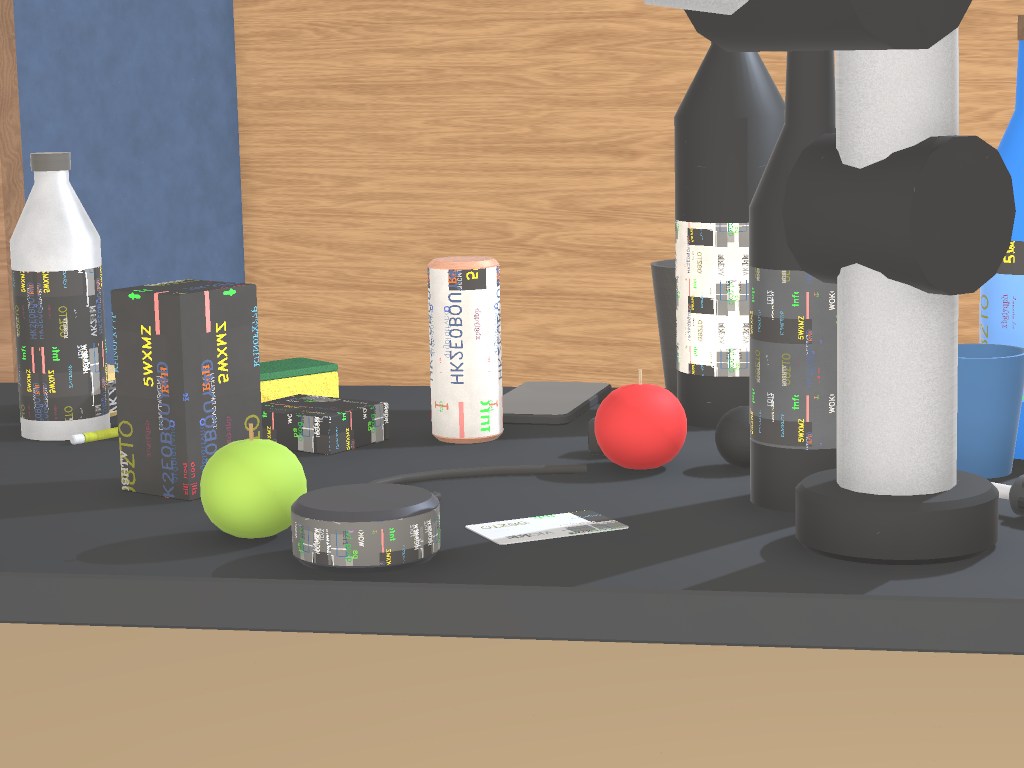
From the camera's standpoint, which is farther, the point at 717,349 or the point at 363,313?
the point at 363,313

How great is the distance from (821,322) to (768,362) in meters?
0.042

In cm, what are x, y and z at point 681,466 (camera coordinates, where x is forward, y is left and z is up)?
(145.3, -11.7, -5.7)

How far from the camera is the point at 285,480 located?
1248 millimetres

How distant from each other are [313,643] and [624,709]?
1.960 feet

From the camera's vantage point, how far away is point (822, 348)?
4.216 ft

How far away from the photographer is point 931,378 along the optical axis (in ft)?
3.855

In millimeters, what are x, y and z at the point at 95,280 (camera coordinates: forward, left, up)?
(1607, 317, 79)

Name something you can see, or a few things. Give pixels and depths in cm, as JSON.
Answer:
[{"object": "bottle", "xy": [58, 309], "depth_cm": 158.9}, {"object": "box", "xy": [183, 380], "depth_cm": 136.3}]

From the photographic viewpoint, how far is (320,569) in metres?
1.187

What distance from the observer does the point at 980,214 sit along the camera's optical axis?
116.2cm

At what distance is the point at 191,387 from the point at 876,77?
1.614ft

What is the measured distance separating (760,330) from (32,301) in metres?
0.590

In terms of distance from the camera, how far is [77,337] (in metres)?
1.598

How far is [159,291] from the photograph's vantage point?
4.518 feet

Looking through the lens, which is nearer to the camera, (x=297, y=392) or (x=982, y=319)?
(x=982, y=319)

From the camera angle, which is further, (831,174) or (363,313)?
(363,313)

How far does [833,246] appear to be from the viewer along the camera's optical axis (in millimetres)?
1178
